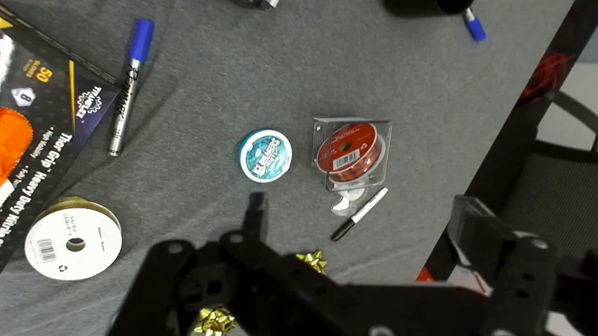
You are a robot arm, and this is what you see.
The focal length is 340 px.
How much farther than point x=33, y=229 is point x=70, y=320 from the camera? That's about 71 millimetres.
Give me the range from the camera to the red tape @ x=348, y=145. Roughly 498 millimetres.
Work out how far point x=124, y=262 is from the camera's viewpoint. I'd estimate 472 millimetres.
Tell me the distance from the viewpoint to point x=530, y=136. 1190 millimetres.
Tell which is farther away: point x=356, y=298 or point x=306, y=139. Point x=306, y=139 is further away.
